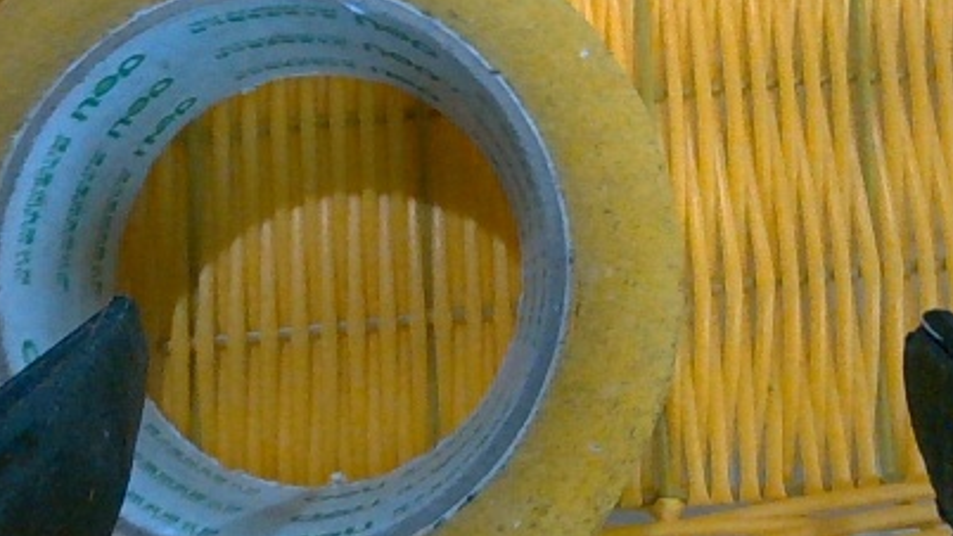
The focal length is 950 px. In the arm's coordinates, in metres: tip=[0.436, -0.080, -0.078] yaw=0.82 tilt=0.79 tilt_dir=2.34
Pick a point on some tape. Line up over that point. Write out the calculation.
Tape: at (622, 271)
Going straight down, the gripper lands at: (448, 358)
Error right in the picture ≈ 0.019 m
Error up in the picture ≈ 0.011 m
Picture right, in the arm's axes = (cos(yaw), sin(yaw)) = (cos(0.82), sin(0.82)) = (0.682, 0.731)
Picture up, in the arm's axes = (-sin(yaw), cos(yaw)) = (-0.731, 0.682)
Move = error right × picture right + error up × picture up = 0.019 × (0.682, 0.731) + 0.011 × (-0.731, 0.682) = (0.005, 0.021) m
Target = tip + move = (0.436, -0.080) + (0.005, 0.021) = (0.441, -0.059) m
Length of the move = √(0.005² + 0.021²) = 0.022 m
Already lined up (within 0.02 m)? 0.022 ≥ 0.02, so no
